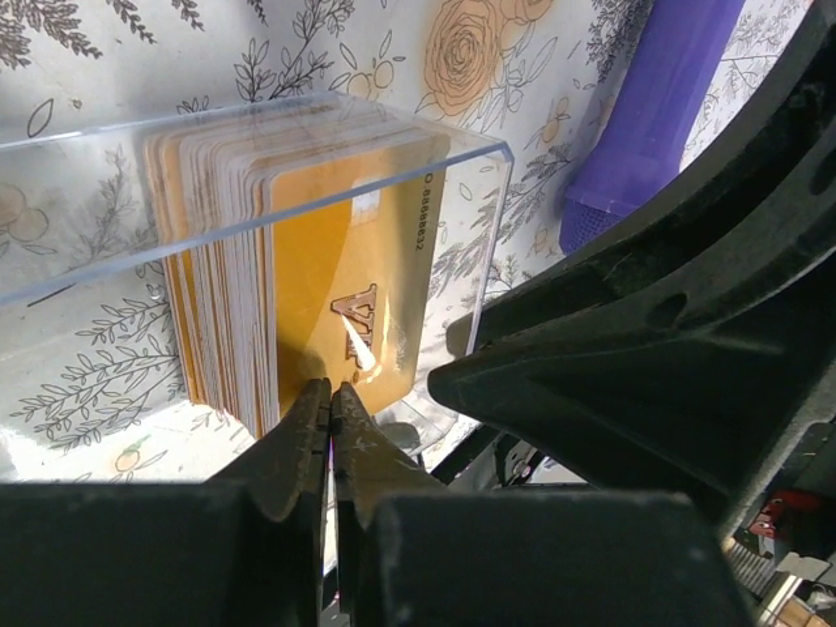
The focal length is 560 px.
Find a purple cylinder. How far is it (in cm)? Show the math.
Pixel: (632, 163)
Endpoints: (613, 107), (684, 140)
Apparent span = √((684 - 613)² + (140 - 107)²) = 78 px
Physical span ≈ 3.4 cm
Distance from the camera = focal length · physical span / apparent span = 560 · 3.4 / 78 = 24.4 cm
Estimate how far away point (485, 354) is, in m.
0.15
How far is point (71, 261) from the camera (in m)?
0.14
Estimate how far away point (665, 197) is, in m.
0.13
